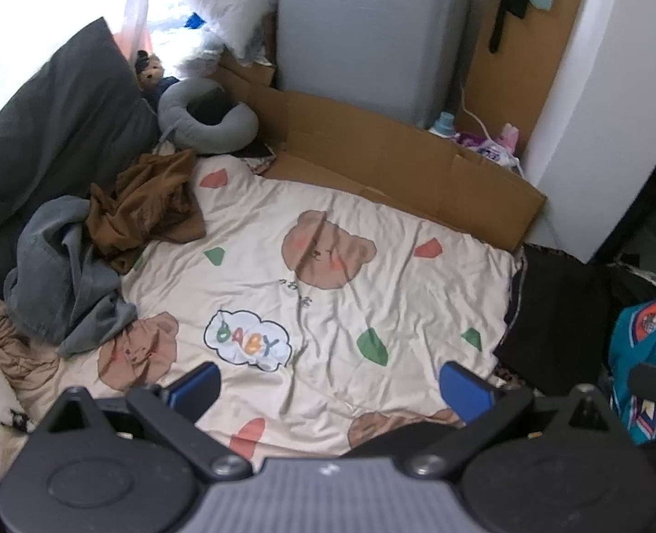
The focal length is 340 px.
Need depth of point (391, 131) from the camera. 78.9 cm
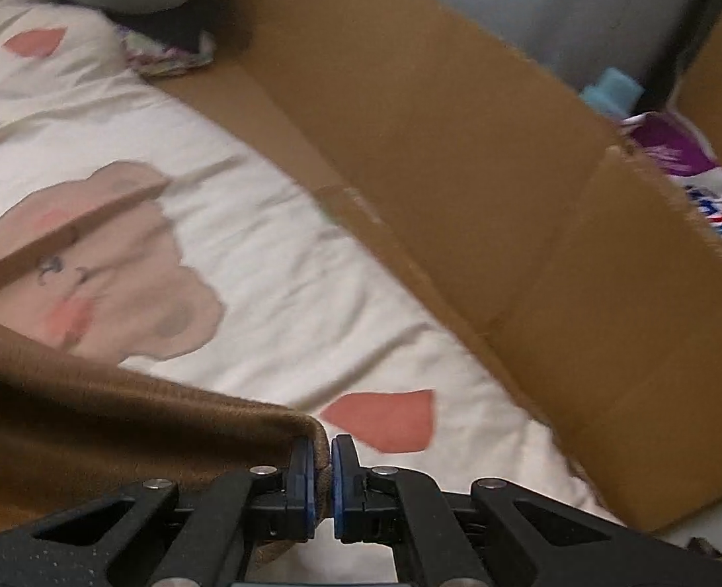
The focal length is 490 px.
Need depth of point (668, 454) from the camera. 29.5 cm
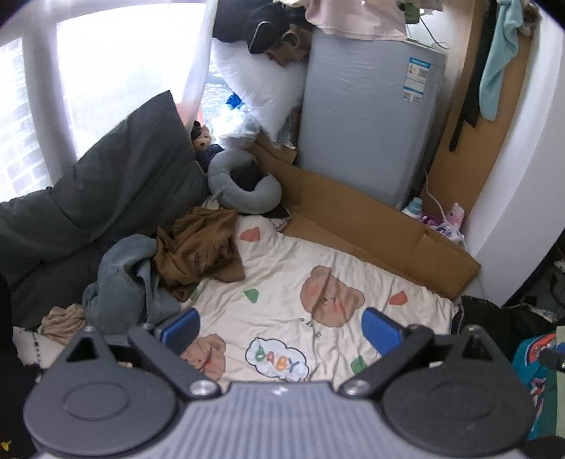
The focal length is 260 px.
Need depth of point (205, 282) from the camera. 77.6 cm
